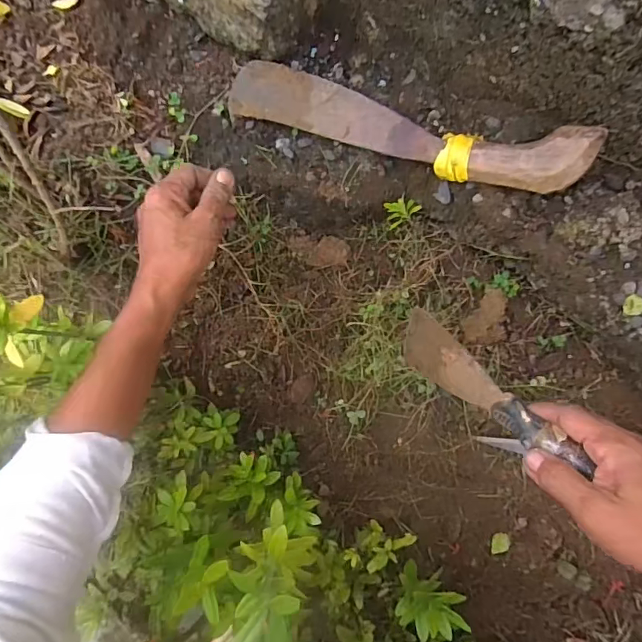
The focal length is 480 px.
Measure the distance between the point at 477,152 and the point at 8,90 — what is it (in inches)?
20.30

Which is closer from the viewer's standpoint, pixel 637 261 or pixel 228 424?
pixel 637 261

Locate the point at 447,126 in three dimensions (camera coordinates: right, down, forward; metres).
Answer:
(0.110, -0.169, 0.415)

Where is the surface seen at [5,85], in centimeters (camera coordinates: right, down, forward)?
(-35.4, -26.4, 53.6)

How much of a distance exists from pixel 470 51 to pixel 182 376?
0.388 meters

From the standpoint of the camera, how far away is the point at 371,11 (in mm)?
398

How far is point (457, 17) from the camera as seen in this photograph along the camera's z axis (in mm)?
354

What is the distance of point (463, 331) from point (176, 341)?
0.298 meters

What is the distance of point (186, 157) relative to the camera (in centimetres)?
49.2

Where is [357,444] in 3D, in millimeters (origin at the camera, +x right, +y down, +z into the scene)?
(38, 127, 493)

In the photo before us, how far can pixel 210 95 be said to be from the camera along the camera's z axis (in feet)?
1.602

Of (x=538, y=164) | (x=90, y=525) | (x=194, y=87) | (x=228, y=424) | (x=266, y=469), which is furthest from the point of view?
(x=194, y=87)

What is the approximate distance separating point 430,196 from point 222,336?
9.94 inches

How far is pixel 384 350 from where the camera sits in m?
0.476

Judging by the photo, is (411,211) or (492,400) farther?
(411,211)

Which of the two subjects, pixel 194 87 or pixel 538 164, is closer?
pixel 538 164

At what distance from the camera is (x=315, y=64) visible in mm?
455

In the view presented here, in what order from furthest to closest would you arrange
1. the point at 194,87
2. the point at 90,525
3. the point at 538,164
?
the point at 194,87
the point at 538,164
the point at 90,525

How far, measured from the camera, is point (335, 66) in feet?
1.492

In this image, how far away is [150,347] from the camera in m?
0.341

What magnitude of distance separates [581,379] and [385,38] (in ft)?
1.232

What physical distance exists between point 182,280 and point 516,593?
1.476 feet

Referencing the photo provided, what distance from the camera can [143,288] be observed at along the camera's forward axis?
34.1cm
